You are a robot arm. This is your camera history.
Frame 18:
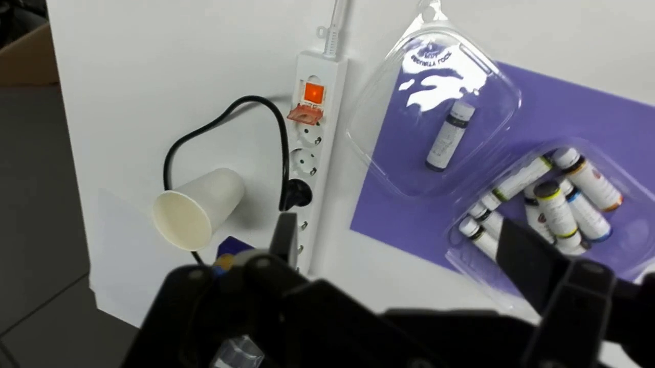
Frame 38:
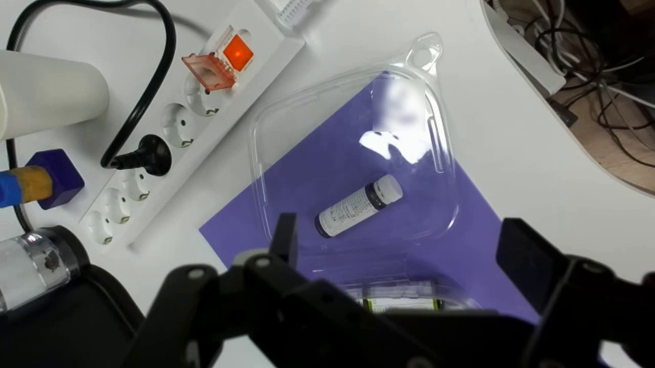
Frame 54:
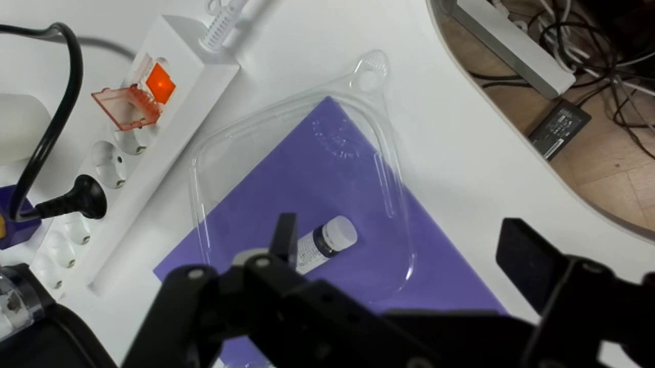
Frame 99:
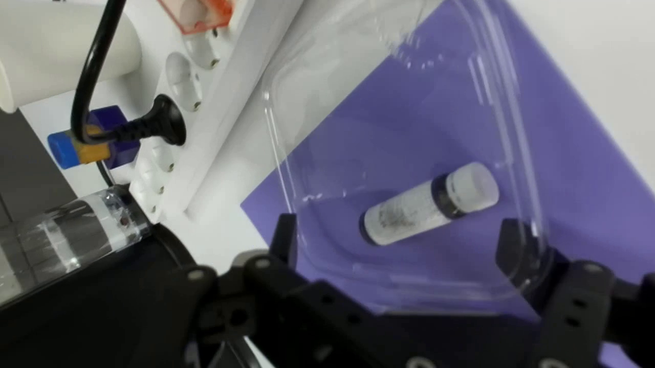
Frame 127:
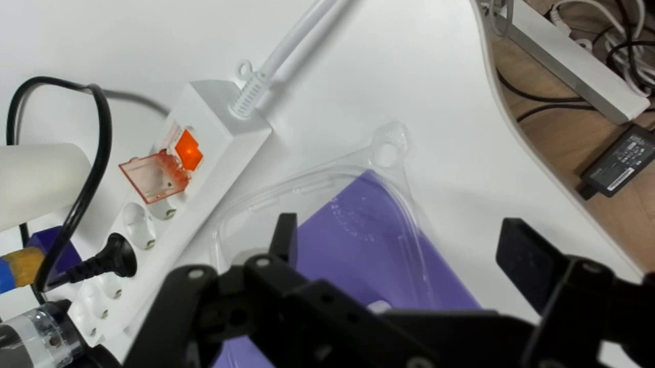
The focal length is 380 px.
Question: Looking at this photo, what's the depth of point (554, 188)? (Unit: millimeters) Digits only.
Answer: 181

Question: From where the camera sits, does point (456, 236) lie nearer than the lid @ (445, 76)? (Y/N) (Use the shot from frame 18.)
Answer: N

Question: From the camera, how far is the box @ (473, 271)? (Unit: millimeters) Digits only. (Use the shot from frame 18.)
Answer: 496

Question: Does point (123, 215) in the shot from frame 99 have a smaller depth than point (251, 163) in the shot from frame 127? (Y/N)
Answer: N

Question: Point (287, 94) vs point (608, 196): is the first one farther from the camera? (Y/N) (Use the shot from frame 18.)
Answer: Y

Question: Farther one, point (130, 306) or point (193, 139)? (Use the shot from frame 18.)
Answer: point (130, 306)

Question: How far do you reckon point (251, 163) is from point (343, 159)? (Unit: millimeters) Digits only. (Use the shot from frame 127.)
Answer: 75

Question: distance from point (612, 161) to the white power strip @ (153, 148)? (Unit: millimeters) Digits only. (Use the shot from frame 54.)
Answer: 915

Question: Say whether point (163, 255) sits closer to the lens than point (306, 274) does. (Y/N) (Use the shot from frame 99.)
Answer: N

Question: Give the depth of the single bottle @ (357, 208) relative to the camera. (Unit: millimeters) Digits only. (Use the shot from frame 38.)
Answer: 308

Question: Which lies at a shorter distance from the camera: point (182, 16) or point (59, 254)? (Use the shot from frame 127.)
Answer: point (59, 254)

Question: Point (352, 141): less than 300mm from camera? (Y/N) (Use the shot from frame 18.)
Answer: N

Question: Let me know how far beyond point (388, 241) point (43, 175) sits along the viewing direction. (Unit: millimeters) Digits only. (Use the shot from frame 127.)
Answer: 110

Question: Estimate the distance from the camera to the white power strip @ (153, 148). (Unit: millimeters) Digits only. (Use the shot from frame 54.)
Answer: 280

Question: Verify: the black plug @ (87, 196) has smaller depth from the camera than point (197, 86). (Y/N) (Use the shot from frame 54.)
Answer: N

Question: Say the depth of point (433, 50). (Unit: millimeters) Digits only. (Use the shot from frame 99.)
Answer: 180

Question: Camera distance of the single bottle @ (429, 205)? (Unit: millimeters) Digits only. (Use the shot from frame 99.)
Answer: 185

